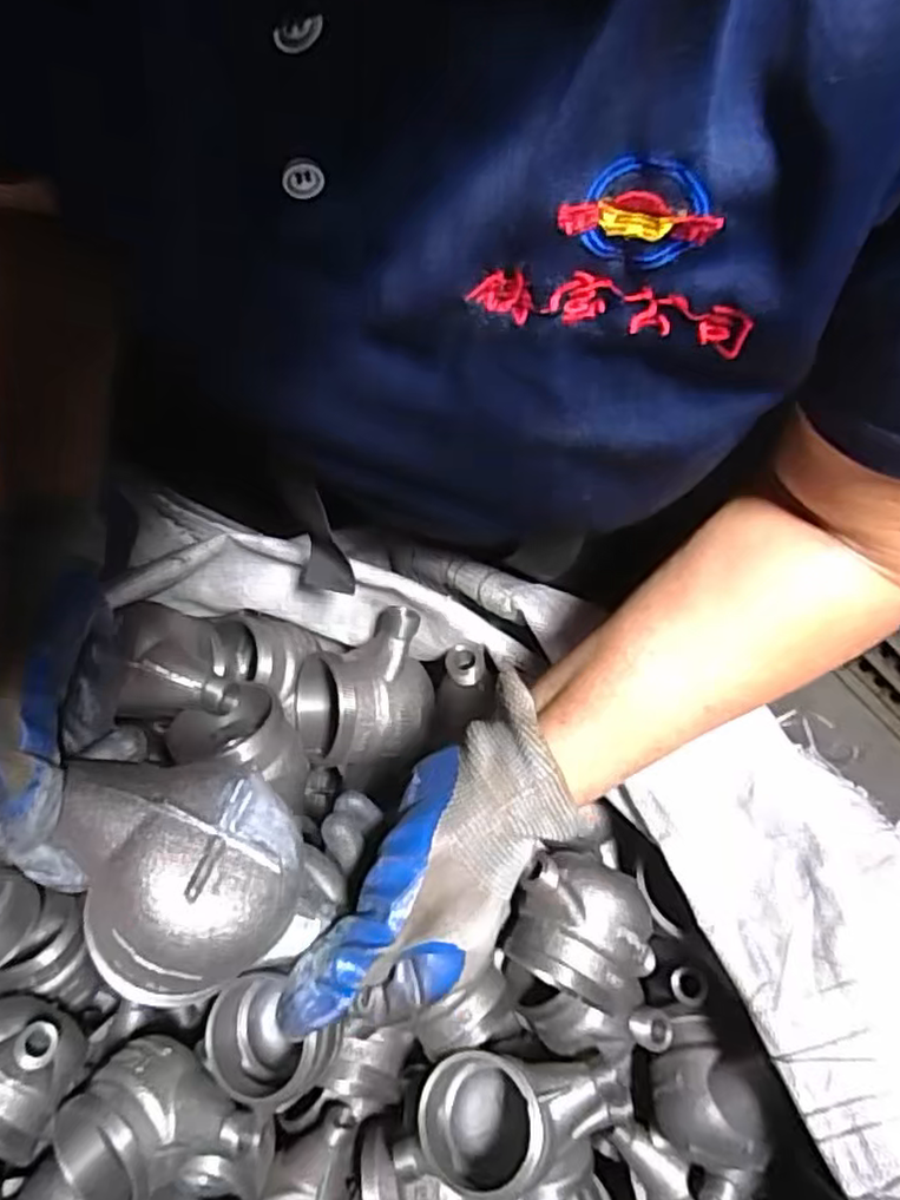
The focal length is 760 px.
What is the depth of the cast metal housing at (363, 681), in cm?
52.8
